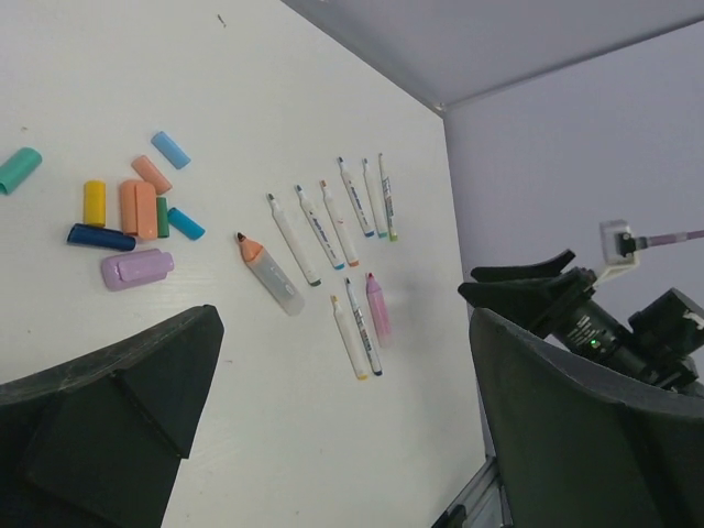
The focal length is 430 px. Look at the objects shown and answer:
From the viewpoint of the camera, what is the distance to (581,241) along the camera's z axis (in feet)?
2.576

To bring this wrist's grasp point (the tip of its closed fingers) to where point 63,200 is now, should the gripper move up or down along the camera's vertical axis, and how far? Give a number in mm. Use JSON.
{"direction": "up", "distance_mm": 60}

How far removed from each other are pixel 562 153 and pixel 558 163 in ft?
0.063

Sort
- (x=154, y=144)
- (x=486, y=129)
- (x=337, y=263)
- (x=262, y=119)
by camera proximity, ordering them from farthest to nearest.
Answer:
(x=486, y=129), (x=337, y=263), (x=262, y=119), (x=154, y=144)

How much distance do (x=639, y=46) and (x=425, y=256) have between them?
52.1cm

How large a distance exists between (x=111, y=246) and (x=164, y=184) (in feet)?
0.211

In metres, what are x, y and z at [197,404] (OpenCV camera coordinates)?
(-0.049, 0.042, 0.131)

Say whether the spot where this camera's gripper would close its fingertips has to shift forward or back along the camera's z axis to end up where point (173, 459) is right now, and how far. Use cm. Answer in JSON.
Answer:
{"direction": "back", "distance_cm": 3.4}

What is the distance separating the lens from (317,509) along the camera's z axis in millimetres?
436

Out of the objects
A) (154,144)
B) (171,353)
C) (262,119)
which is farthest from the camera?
(262,119)

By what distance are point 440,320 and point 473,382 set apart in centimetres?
17.9

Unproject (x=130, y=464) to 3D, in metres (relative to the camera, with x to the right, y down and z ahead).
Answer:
(-0.050, 0.043, 0.094)

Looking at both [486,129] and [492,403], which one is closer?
[492,403]

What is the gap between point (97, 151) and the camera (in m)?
0.300

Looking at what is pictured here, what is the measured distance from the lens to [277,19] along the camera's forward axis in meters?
0.485

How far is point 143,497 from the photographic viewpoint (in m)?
0.100

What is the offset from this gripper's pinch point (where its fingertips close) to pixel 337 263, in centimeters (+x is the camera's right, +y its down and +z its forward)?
(-1.8, -2.2, 35.8)

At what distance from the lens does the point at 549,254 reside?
817mm

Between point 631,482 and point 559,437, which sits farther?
point 559,437

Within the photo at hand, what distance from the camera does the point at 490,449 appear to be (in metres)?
0.876

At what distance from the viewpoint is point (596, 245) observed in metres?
0.771

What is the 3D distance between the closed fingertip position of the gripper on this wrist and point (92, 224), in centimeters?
22.5

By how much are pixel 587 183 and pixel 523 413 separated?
2.623ft

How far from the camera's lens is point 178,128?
1.173 feet

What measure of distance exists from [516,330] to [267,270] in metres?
0.316

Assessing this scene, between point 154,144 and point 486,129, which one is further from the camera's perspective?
point 486,129

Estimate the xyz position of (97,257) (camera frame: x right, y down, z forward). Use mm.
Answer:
(-177, -7, 291)
